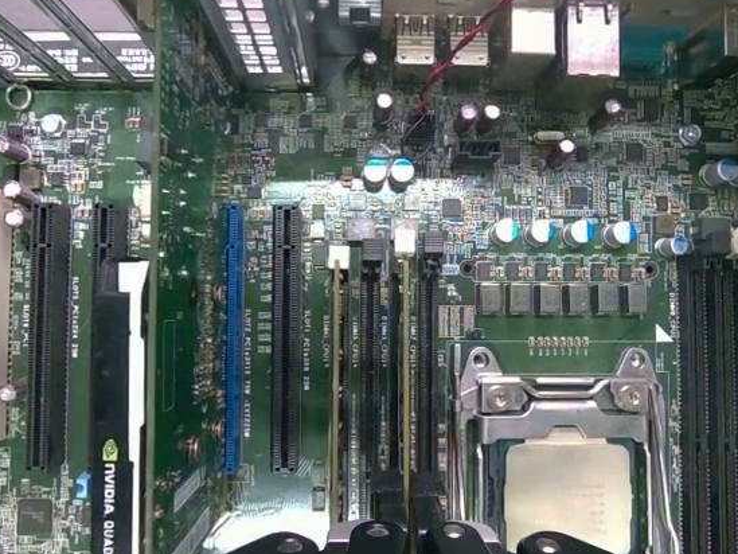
Does point 699,2 fall at a range of less than 9 cm from the camera? Return a boolean. false
So how far away from us is point 81,529 in this picture in centimeters? 18.0 cm
Tell me: point 104,256 or point 190,420, which is nearer the camera? point 190,420
Estimate, in the real 3D scene, the distance from point 190,420 to point 553,456. (Unit: centimeters) 11.9 cm
Camera-to-point 553,456 range in centimeters? 17.8 cm
Could you estimate how far point 305,338 is from the camera in centimeters? 18.6 cm
In this picture, how far from the camera is point 633,225 in centimeters? 19.0 cm
